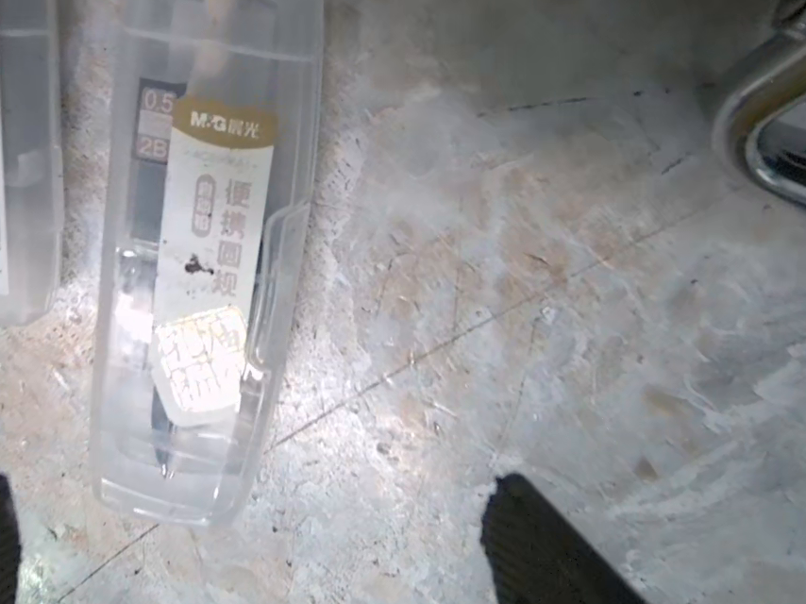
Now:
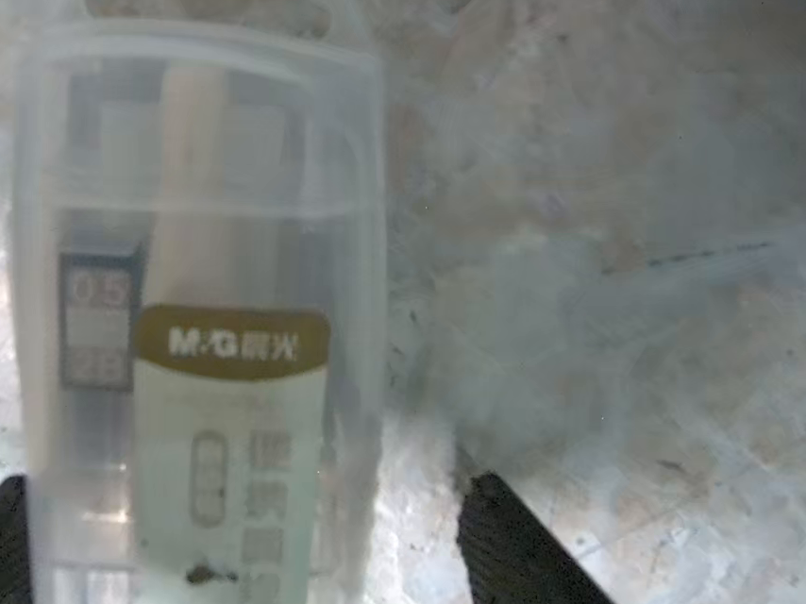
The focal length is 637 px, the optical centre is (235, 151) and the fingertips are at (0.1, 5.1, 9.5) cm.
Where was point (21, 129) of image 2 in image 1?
[129, 9]
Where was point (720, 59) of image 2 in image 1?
out of view
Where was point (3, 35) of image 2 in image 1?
out of view
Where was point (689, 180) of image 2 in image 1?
[529, 53]
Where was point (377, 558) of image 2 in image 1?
[339, 315]
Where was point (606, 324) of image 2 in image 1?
[483, 151]
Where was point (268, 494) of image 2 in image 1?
[234, 220]
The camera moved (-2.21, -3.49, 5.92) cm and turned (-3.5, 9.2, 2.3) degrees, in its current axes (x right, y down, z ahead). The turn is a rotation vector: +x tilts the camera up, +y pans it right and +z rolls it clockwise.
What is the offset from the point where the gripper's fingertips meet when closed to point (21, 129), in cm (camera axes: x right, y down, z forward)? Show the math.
Match in image 1: (129, 9)
Lens distortion: small, but non-square pixels can throw off triangulation
Estimated depth ~ 8.3 cm
Right of the camera = (x - centre x) * depth / focal length = (21 - 235) * 8.3 / 637 = -2.8 cm
Down from the camera = (y - centre y) * depth / focal length = (129 - 151) * 8.3 / 637 = -0.3 cm
From the fingertips = (right, down, depth) - fingertips = (-2.8, -0.3, 8.3) - (0.1, 5.1, 9.5) = (-2.9, -5.4, -1.2) cm
Would the fingertips close on that exact spot? no
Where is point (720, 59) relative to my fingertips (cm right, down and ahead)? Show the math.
Match in image 1: out of view, so can't triangulate
Estimated depth ~ 8.4 cm
Right of the camera = (x - centre x) * depth / focal length = (720 - 235) * 8.4 / 637 = 6.4 cm
Down from the camera = (y - centre y) * depth / focal length = (59 - 151) * 8.4 / 637 = -1.2 cm
From the fingertips = (right, down, depth) - fingertips = (6.4, -1.2, 8.4) - (0.1, 5.1, 9.5) = (6.3, -6.3, -1.1) cm
Would the fingertips close on that exact spot? no
